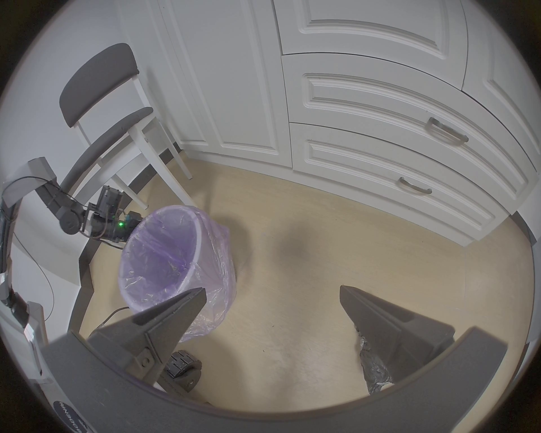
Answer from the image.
Which is the far one, the point at (382, 249) or the point at (165, 236)?
Options: the point at (165, 236) | the point at (382, 249)
-> the point at (382, 249)
Need depth of the point at (361, 180) from the camera.
Options: 60 cm | 40 cm | 27 cm | 19 cm
-> 40 cm
How far away does the point at (167, 201) sit from the point where this was shot?
Options: 44 cm | 168 cm | 68 cm | 107 cm
-> 68 cm
How far into the scene is the point at (291, 254), counting from the camera?
Options: 29 cm | 19 cm | 44 cm | 13 cm
-> 44 cm
Of the two, the point at (275, 224) and the point at (317, 344), which is closest to the camera?
Options: the point at (317, 344) | the point at (275, 224)
-> the point at (317, 344)
Work out how far the point at (382, 249) is from the point at (167, 201).
Options: 39 cm | 62 cm | 98 cm
-> 98 cm
